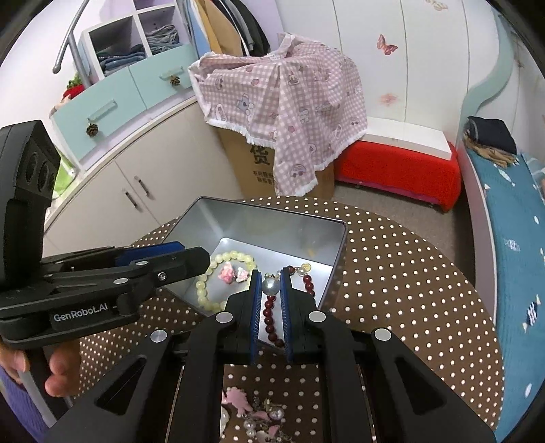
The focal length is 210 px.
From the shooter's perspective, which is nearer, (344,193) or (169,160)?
(169,160)

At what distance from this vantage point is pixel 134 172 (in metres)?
0.675

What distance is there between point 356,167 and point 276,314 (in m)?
1.139

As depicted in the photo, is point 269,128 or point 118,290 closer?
point 118,290

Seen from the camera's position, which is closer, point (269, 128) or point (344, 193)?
point (269, 128)

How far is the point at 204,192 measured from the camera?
1.022 m

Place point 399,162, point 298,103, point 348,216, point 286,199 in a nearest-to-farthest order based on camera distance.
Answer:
point 348,216 < point 286,199 < point 298,103 < point 399,162

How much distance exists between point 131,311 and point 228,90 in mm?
860

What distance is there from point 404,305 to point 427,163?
1.052 m

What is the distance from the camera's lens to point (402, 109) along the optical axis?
0.963m

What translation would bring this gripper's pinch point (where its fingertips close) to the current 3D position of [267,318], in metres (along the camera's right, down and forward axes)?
(-0.002, 0.043, 0.041)

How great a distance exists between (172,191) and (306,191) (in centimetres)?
57.4

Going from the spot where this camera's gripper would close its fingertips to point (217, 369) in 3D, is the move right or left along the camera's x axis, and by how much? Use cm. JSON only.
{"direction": "left", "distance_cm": 1.7}

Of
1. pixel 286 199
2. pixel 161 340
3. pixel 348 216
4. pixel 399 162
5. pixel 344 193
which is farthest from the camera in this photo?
pixel 344 193

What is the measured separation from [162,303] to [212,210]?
0.122 metres

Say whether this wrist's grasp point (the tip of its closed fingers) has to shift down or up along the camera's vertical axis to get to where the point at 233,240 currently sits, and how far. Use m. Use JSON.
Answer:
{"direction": "up", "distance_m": 0.021}

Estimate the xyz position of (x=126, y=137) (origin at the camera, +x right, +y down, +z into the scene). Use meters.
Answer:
(-0.598, -0.378, 0.680)

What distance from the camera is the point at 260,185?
1.091m

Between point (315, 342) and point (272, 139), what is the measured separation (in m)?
0.729

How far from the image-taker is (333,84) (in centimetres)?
76.7

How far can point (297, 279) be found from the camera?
19.0 cm

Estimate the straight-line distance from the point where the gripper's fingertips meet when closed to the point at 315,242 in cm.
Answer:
6.1

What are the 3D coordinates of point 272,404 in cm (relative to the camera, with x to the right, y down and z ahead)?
(0.3, 13.7, 12.0)

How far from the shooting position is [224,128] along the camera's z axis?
90.9cm

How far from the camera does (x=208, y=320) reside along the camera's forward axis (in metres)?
0.074

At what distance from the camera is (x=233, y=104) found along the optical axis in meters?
0.739

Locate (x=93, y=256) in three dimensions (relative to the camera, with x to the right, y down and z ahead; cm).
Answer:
(-13.1, 2.2, 11.6)
